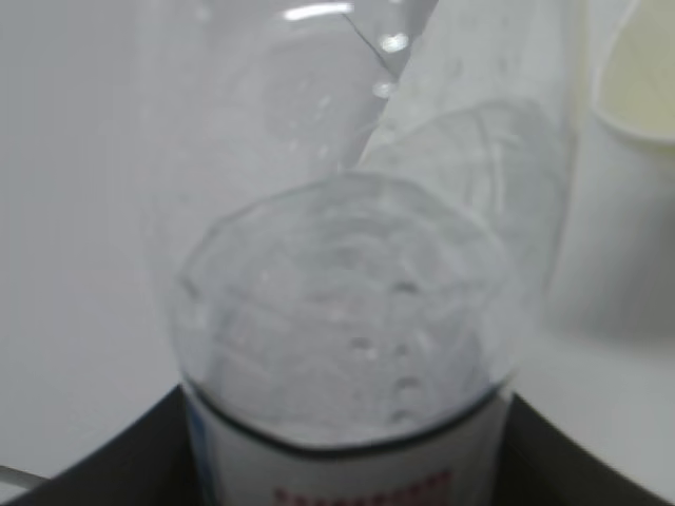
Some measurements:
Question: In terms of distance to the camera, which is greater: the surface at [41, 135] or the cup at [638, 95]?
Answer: the surface at [41, 135]

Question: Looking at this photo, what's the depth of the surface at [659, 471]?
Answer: ~17.2 cm

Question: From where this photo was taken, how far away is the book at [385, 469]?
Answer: not visible

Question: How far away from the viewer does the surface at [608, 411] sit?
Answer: ~19.3 cm

